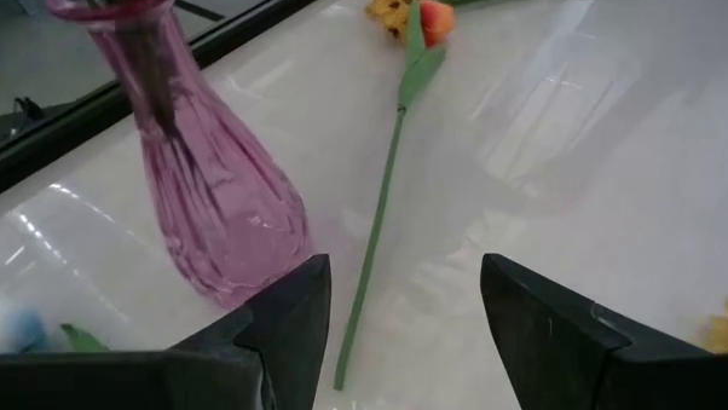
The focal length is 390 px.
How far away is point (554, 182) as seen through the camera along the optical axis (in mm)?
243

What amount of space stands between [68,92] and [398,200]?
2056mm

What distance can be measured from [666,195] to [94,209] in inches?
13.90

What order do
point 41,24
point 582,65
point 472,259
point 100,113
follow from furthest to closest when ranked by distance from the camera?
point 41,24 → point 582,65 → point 100,113 → point 472,259

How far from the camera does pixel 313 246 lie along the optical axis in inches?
8.76

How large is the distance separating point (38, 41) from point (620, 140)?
2655 millimetres

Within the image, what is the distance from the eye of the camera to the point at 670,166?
0.808 ft

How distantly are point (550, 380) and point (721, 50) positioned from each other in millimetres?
398

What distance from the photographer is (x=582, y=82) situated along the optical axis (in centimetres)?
30.4

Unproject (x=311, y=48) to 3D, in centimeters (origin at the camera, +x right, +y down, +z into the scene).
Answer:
(-4.7, -14.0, 35.1)

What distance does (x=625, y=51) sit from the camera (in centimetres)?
32.8

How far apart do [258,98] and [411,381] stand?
0.772ft

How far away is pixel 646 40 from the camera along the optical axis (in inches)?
13.25

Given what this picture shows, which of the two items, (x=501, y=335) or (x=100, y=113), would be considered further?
(x=100, y=113)

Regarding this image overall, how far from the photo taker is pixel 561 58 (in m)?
0.33

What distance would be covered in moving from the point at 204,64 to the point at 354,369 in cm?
28.5

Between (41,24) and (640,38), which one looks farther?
(41,24)

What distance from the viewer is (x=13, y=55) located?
6.347 ft

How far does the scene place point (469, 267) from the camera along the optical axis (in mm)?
209

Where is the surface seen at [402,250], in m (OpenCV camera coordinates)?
(0.021, 0.026, 0.218)

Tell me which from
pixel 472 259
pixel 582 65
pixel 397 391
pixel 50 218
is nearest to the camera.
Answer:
pixel 397 391

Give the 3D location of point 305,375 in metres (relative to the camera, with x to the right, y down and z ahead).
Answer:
(-0.012, 0.035, 0.081)

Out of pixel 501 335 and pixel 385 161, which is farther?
pixel 385 161
